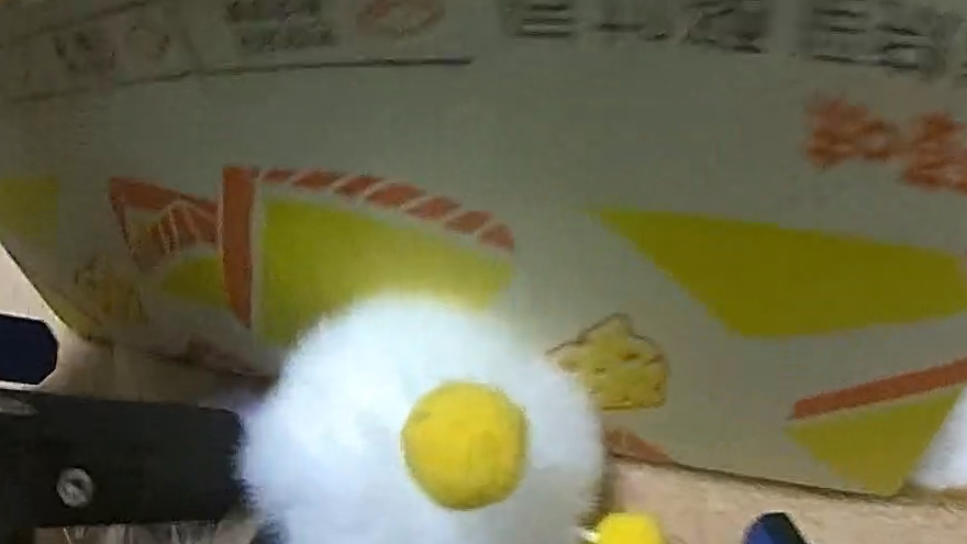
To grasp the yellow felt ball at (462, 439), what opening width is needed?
Probably around 0.015 m.
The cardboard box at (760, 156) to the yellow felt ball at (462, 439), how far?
I get 0.046 m.
